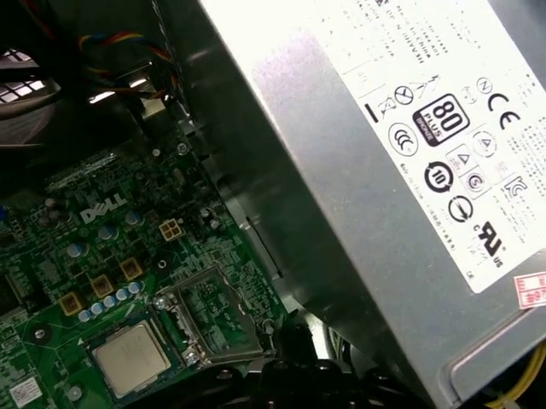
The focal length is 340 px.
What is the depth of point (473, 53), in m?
0.077
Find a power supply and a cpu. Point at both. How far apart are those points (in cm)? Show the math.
Power supply: at (409, 153), depth ≈ 7.2 cm
Cpu: at (132, 359), depth ≈ 18.5 cm
Offset across the image ≈ 14.2 cm
Depth offset = 18.5 - 7.2 = 11.3 cm
Straight-line distance = sqrt(offset across the image^2 + depth offset^2) = sqrt(14.2^2 + 11.3^2) = 18.1 cm
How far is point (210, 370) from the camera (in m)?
0.103
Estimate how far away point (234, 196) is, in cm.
21.7
